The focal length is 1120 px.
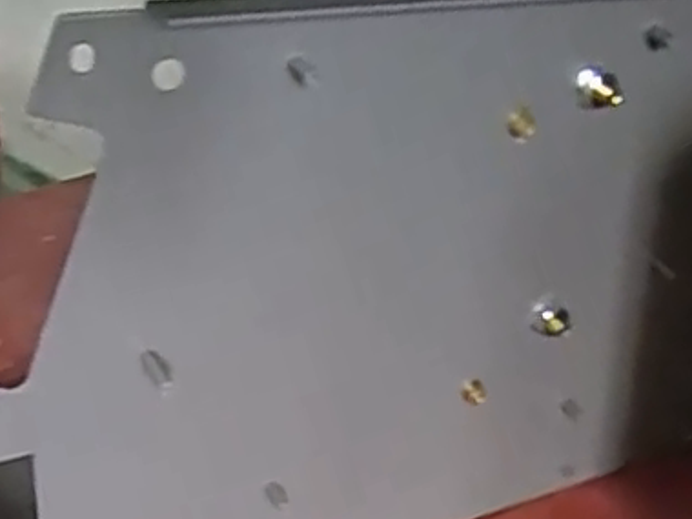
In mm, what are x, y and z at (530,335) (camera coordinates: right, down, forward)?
(77, 32, 464)

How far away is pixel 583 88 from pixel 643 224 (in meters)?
0.08

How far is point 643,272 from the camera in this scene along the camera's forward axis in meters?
0.48

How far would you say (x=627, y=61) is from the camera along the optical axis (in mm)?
413

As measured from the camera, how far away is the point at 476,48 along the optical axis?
0.38 metres

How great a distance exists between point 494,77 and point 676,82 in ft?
0.28

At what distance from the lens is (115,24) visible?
31.8 cm

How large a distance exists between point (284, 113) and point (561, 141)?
0.12 meters

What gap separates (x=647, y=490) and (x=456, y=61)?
0.26m

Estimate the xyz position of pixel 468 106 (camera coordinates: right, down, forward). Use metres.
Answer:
(0.043, -0.054, 0.391)

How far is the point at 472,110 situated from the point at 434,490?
6.83 inches

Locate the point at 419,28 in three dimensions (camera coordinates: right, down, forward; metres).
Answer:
(0.024, -0.074, 0.360)

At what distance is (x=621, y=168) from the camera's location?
439 mm

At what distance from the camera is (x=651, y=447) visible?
558 millimetres

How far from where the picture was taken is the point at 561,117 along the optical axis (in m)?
0.41

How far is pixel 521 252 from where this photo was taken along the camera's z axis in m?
0.44

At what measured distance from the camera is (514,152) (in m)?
0.41

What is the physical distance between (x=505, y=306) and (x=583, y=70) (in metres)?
0.10
